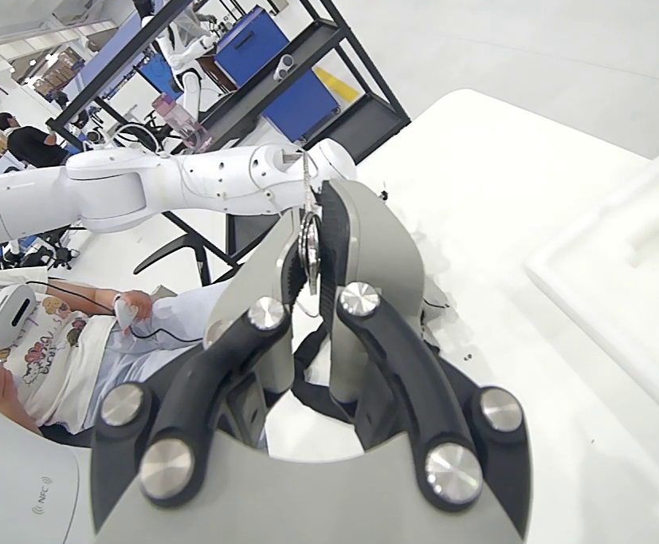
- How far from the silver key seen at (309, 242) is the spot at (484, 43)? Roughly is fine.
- roughly 214 cm
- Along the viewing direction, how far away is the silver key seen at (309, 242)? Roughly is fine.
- roughly 12 cm
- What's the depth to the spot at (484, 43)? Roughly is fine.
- roughly 176 cm
